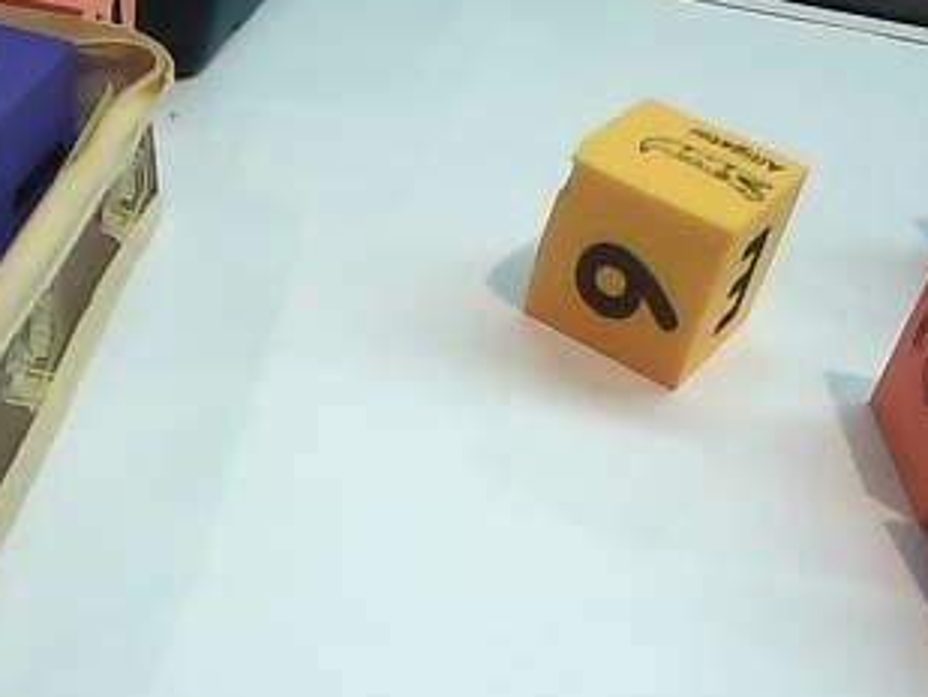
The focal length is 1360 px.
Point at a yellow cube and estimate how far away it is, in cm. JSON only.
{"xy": [677, 208], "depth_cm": 33.6}
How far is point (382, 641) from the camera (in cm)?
27.4
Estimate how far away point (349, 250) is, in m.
0.39
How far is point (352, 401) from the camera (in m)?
0.34
